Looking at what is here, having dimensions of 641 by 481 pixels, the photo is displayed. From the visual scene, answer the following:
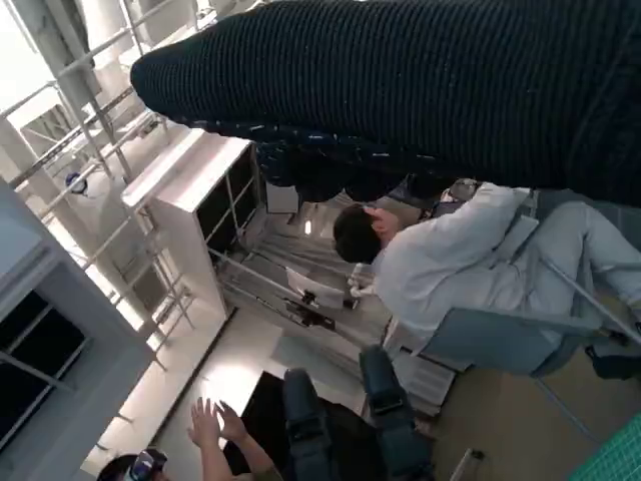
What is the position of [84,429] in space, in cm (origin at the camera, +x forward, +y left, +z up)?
(294.7, 172.6, -140.0)

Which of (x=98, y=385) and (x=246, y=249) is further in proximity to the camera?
(x=246, y=249)

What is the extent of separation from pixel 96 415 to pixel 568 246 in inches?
129.76

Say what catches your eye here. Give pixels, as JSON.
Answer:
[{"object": "glove", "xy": [421, 90]}]

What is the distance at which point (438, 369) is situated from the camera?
3974 millimetres

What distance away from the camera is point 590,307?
1217 mm

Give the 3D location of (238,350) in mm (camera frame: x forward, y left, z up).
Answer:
(4475, 895, -1237)

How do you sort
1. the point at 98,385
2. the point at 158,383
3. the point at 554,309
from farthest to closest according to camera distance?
the point at 158,383, the point at 98,385, the point at 554,309

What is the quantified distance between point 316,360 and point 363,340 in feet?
1.830

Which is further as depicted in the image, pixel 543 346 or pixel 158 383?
pixel 158 383

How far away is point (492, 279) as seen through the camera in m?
1.256

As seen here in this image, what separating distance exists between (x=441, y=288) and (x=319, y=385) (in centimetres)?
339.8

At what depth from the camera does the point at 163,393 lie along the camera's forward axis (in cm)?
410.9

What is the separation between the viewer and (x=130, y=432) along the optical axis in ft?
12.799

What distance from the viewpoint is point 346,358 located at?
432.1 centimetres

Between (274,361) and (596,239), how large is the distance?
364.9 centimetres

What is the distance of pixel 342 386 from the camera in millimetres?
4335

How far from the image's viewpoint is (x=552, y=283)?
1.260 meters
